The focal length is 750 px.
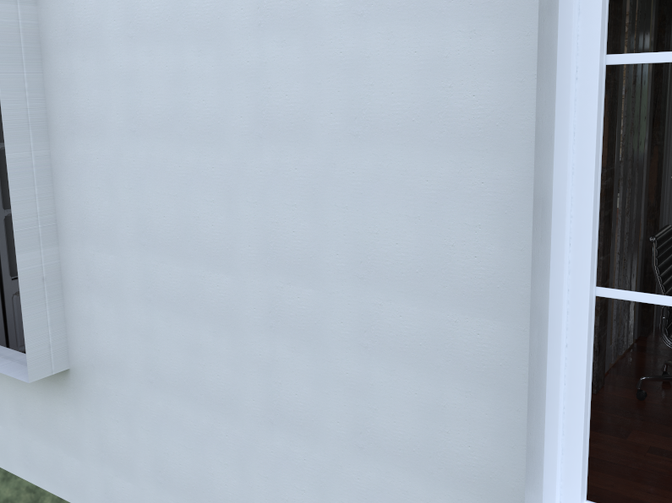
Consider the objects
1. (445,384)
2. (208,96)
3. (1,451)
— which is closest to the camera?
(445,384)

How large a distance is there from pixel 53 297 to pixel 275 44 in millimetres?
1629

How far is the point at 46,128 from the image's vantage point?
3.14 metres

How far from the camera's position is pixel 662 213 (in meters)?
5.73

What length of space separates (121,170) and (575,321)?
1.85m

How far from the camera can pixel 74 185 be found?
311 centimetres

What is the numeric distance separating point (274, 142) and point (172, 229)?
2.02 ft

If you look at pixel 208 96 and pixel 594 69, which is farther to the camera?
pixel 208 96

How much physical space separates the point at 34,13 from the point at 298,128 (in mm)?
1434

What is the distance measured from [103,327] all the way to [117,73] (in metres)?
1.08

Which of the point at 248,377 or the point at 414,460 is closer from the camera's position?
the point at 414,460

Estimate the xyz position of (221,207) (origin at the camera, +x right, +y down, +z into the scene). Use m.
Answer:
(-0.41, -0.16, 2.64)

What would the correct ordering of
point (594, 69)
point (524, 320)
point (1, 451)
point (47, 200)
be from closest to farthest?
point (594, 69) → point (524, 320) → point (47, 200) → point (1, 451)

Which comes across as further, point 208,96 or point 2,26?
point 2,26

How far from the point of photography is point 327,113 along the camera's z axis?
7.56ft

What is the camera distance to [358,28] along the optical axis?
2.18 m

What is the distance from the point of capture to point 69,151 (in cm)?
309

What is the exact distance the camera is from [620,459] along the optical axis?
12.8 feet

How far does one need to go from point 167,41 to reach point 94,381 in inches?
61.0

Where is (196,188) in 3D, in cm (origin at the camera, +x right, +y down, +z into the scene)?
(-51, -23, 270)

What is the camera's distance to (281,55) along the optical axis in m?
2.36

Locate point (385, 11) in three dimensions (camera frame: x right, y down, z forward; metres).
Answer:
(0.14, -0.69, 2.12)

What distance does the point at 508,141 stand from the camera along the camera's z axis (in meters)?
1.99
